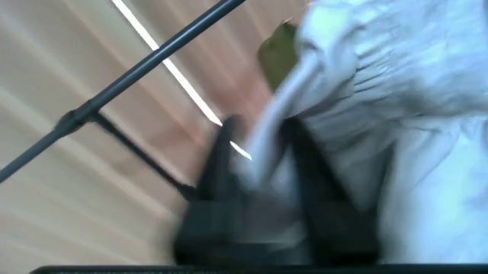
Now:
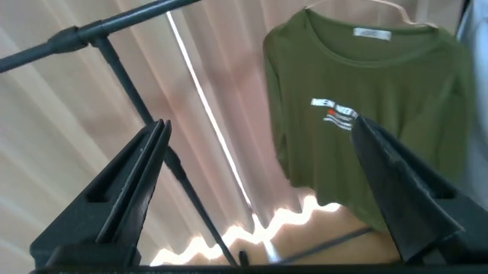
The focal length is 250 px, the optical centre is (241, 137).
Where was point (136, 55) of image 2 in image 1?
[144, 99]
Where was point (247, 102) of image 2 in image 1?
[259, 113]
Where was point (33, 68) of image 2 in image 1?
hidden
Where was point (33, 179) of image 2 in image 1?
[92, 220]
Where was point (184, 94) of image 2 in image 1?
[197, 121]
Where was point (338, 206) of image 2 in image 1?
hidden
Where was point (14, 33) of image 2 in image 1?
[43, 110]
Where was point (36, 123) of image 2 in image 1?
[81, 175]
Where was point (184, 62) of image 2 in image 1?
[188, 93]
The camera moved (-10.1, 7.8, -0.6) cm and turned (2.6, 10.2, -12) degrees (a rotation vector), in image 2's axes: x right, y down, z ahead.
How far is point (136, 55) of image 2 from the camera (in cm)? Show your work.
In image 1: (144, 99)
Lens distortion: small
With the camera's turn undone = (144, 99) rotated by (-2.6, -10.2, 12) degrees = (100, 82)
Parallax in x = 100 - 136 = -36 px
Pixels from centre = 100 - 241 = -141 px
Depth = (focal length × move right - pixels from centre × move ahead) / parallax = (250 × (-10.1) - (-141) × (-0.6)) / (-36) = (-2525 - 84.6) / (-36) = -2609.6 / (-36) = 72.5 cm
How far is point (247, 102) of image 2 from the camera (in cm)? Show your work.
In image 1: (259, 113)
Lens distortion: small
With the camera's turn undone = (259, 113) rotated by (-2.6, -10.2, 12) degrees = (218, 124)
Parallax in x = 218 - 247 = -29 px
Pixels from centre = 218 - 241 = -23 px
Depth = (focal length × move right - pixels from centre × move ahead) / parallax = (250 × (-10.1) - (-23) × (-0.6)) / (-29) = (-2525 - 13.8) / (-29) = -2538.8 / (-29) = 87.5 cm
